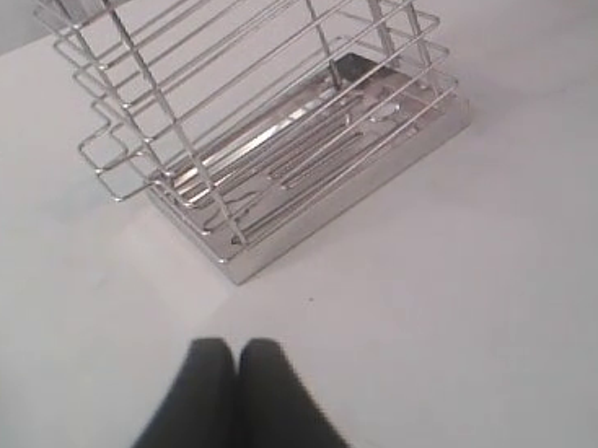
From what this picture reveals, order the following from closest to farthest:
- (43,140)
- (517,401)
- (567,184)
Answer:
1. (517,401)
2. (567,184)
3. (43,140)

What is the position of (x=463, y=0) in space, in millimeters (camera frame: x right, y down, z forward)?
(108, -147, 537)

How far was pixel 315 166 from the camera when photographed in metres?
0.442

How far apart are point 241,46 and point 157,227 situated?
19.1 centimetres

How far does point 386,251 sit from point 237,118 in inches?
6.60

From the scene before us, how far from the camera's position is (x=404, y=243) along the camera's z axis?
1.269ft

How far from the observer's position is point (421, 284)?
366 millimetres

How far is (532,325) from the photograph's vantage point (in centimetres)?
33.4

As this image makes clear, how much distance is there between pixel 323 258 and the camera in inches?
15.55

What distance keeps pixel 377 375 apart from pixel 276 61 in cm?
28.2

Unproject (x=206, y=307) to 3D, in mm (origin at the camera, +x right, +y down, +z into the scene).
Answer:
(-46, 41, 393)

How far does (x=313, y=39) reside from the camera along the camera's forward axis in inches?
22.00

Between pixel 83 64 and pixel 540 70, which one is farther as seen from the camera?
pixel 83 64

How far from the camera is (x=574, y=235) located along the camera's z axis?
36.2cm

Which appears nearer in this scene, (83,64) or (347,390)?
(347,390)

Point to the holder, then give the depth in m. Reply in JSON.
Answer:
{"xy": [240, 70], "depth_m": 0.557}

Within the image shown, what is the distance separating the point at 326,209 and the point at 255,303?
6.2cm

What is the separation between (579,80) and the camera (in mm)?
439
